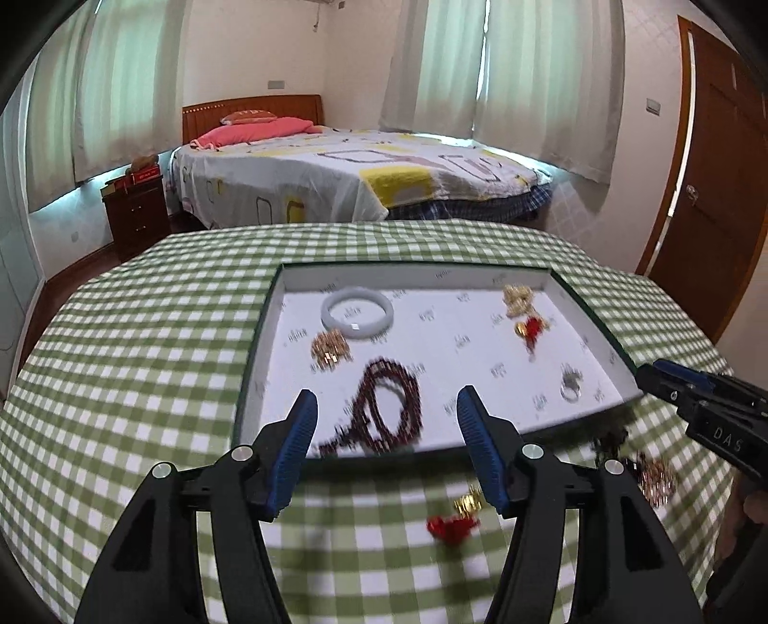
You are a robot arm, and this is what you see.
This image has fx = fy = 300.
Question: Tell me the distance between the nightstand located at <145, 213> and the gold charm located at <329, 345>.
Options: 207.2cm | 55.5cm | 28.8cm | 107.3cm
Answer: 207.2cm

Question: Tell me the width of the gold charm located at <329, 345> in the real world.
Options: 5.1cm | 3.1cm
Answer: 3.1cm

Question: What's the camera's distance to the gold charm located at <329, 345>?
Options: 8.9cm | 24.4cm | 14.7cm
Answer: 24.4cm

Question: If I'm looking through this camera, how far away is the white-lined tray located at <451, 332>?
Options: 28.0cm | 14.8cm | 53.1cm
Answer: 28.0cm

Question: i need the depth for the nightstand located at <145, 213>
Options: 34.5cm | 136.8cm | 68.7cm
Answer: 136.8cm

